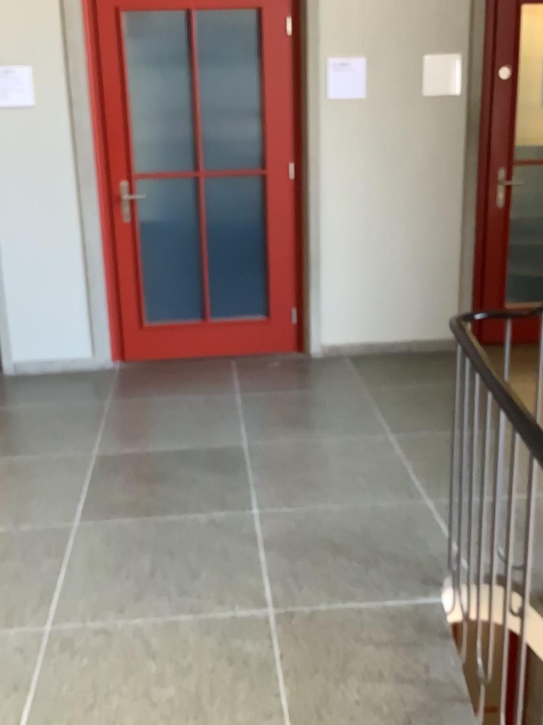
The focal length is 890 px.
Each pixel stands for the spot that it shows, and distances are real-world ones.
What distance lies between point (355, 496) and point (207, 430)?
978 mm

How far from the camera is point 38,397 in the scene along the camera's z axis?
4.78 metres

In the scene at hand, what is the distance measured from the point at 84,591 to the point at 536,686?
5.35 feet

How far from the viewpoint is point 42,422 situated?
442 cm

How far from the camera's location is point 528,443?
1.79 meters

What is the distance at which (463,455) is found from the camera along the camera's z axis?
236 cm

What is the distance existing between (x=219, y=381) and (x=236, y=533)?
5.80 ft

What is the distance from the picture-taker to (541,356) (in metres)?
3.24

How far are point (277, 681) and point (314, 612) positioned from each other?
35cm

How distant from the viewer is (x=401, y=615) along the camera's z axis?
277cm

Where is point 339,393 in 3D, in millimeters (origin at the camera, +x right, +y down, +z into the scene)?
(359, 165, 4717)

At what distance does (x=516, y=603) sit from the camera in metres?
2.04

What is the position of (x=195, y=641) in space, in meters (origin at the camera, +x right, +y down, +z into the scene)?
(-0.23, 0.83, 2.67)

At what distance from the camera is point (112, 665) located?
8.41 feet

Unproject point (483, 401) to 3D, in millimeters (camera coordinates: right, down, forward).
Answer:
(550, 102, 2316)

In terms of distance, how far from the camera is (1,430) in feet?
14.1
